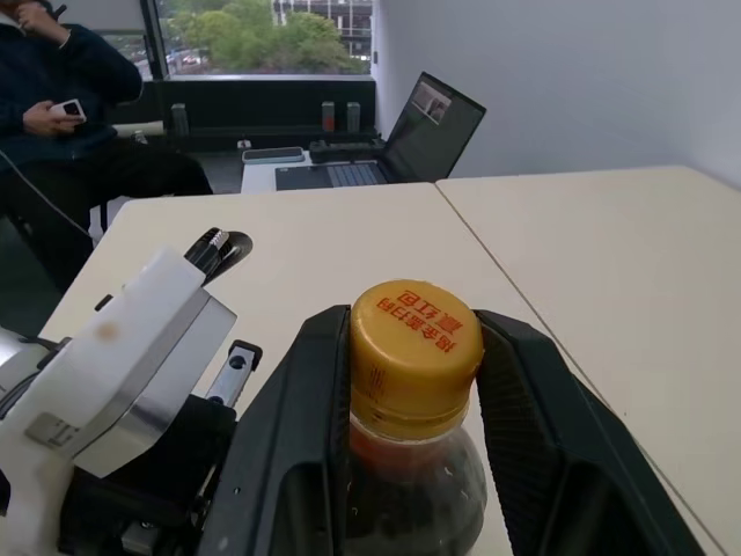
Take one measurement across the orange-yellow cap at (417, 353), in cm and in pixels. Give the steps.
Actual span ≈ 3.2 cm
Endpoints: (417, 282), (417, 439)
Span in pixels = 439 - 282 = 157 px
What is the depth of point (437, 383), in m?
0.080
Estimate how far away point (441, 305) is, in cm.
9.2
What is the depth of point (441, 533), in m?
0.103
